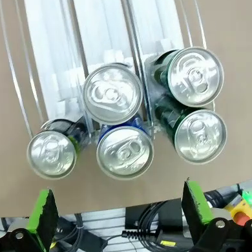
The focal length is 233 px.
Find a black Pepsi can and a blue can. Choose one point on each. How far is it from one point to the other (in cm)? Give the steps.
Black Pepsi can: pixel (53, 154), depth ≈ 23.2 cm
Blue can: pixel (125, 152), depth ≈ 21.1 cm
Gap across the image ≈ 7.1 cm
Depth gap = 23.2 − 21.1 = 2.1 cm
Distance = √(gap across the image² + depth gap²) = √(7.1² + 2.1²) = 7.4 cm
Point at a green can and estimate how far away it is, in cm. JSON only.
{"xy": [202, 135], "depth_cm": 20.3}
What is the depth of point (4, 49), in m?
0.33
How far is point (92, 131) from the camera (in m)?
0.35
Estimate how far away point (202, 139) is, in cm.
20.4
